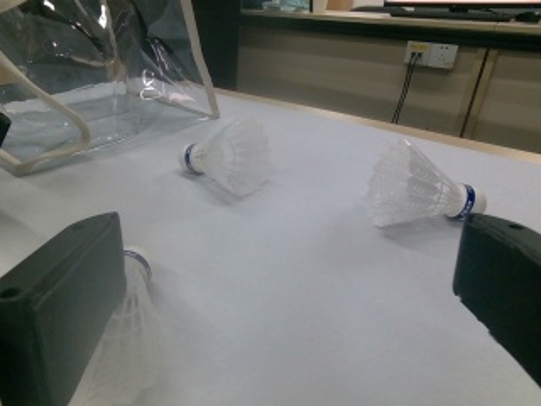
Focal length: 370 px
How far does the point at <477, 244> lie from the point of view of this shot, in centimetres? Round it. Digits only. 9
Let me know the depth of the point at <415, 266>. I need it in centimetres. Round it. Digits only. 23
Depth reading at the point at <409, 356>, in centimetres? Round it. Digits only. 17
